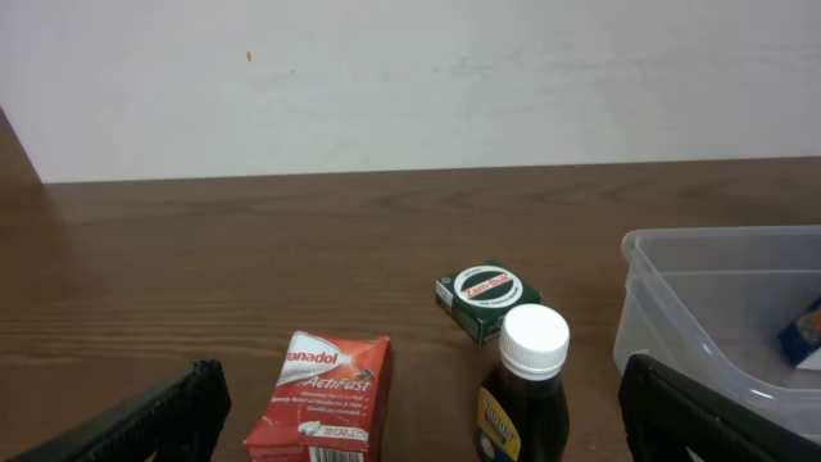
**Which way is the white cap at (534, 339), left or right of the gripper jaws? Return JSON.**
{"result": "right"}

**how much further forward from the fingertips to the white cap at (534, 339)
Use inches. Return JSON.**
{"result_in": 2.8}

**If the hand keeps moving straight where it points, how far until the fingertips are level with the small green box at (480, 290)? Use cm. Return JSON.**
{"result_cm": 21.7}

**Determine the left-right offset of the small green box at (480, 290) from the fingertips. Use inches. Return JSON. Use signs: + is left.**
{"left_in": -2.2}

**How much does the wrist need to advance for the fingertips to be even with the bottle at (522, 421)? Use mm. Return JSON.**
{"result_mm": 67}

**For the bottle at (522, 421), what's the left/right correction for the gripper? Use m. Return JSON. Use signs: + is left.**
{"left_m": -0.053}

